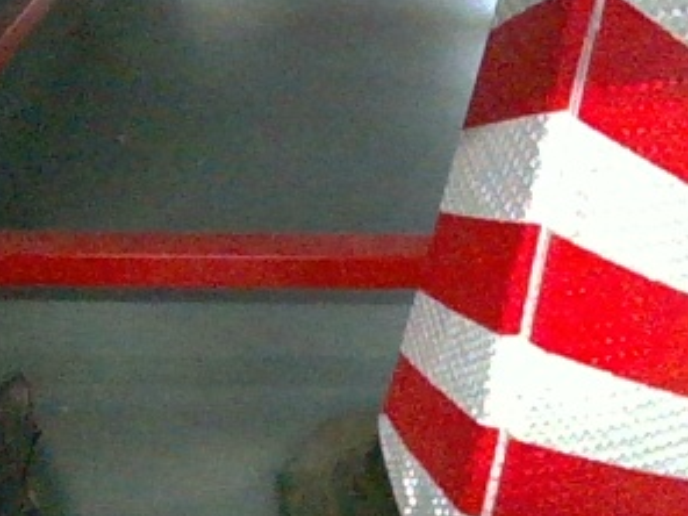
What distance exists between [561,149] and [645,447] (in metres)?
0.207

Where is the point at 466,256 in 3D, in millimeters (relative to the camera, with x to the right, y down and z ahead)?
(76, -1, 586)

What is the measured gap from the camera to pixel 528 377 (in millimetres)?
533

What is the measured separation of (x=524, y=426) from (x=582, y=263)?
4.20 inches

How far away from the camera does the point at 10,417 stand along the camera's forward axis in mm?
97

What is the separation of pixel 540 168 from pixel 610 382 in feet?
0.460

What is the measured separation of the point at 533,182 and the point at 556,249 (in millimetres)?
38

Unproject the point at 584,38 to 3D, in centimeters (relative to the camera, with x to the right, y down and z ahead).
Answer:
(11.8, -10.8, 45.6)

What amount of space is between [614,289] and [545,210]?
6.4 cm

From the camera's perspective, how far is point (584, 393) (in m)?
0.545

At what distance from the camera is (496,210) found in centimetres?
54.0

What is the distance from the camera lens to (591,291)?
1.688 feet

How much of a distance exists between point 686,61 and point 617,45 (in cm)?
4.0

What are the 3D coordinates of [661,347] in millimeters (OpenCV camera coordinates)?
(182, 51, 541)

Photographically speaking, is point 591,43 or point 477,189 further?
point 477,189

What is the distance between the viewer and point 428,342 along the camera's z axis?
2.137ft

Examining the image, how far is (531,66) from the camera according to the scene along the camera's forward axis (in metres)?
0.495

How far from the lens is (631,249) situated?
50.7cm

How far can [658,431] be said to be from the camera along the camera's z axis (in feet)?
1.871
